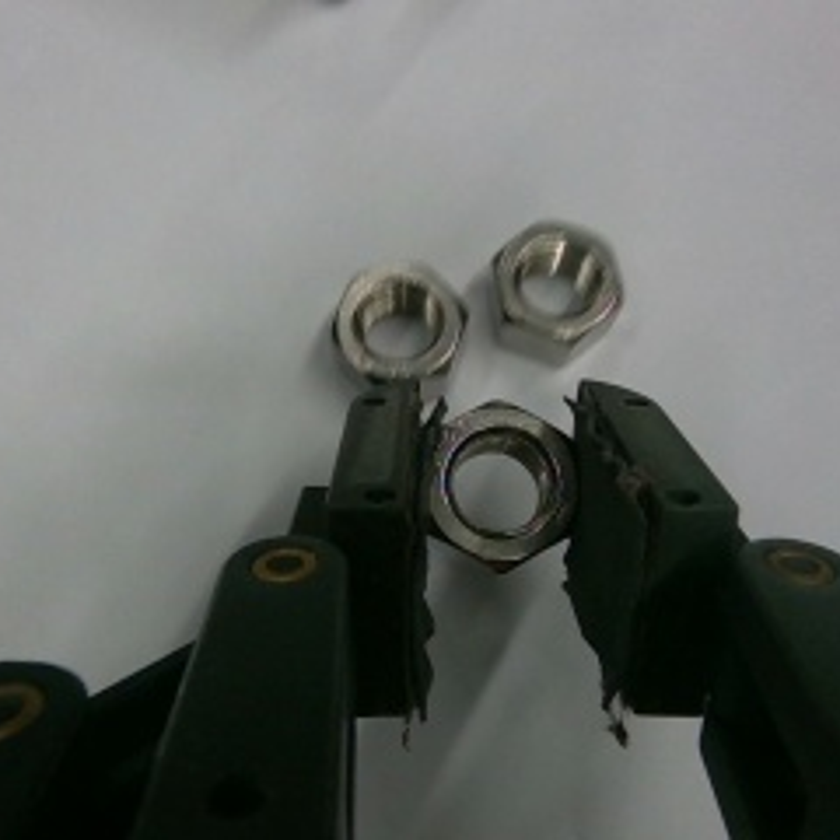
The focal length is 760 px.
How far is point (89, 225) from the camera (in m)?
0.144
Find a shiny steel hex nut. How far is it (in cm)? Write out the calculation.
Position in the image: (397, 288)
Opposite edges: (337, 309), (459, 339)
Size in the image = √((459 - 337)² + (339 - 309)²) = 126 px
Physical size ≈ 2.1 cm
Distance from the camera = focal length × physical size / size in the image = 760 × 2.1 / 126 = 12.7 cm
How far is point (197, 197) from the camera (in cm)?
14.6
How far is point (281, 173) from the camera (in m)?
0.148
